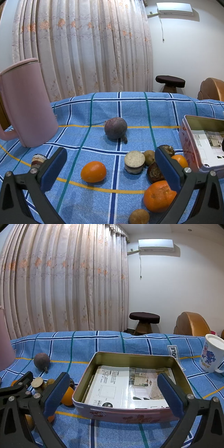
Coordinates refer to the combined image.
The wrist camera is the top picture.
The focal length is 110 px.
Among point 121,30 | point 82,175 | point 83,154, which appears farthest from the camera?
point 121,30

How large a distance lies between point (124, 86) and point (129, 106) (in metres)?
1.328

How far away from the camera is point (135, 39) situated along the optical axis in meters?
1.533

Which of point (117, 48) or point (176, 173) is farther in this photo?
point (117, 48)

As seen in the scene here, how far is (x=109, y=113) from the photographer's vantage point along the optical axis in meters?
0.281

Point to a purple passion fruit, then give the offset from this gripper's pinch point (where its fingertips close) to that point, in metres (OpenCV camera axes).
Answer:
(115, 128), offset (0.010, -0.010, 0.082)

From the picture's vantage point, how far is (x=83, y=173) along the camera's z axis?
132 mm

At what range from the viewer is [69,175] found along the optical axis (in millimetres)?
147

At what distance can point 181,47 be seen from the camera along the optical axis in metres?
1.588

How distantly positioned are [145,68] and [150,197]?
2.200m

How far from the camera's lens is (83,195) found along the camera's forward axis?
11.6cm

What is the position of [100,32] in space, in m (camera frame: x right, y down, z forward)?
(-0.129, -0.946, 0.974)

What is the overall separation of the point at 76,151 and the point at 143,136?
0.151 m

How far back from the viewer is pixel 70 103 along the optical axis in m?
0.318

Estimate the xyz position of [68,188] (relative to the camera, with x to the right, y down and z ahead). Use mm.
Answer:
(-69, 120, 125)

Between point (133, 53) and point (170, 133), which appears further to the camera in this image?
point (133, 53)

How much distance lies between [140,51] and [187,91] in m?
1.388

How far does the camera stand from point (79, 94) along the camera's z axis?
1.043 m

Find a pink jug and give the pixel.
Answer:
[26, 105]

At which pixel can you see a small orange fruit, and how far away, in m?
(93,172), 0.132 m
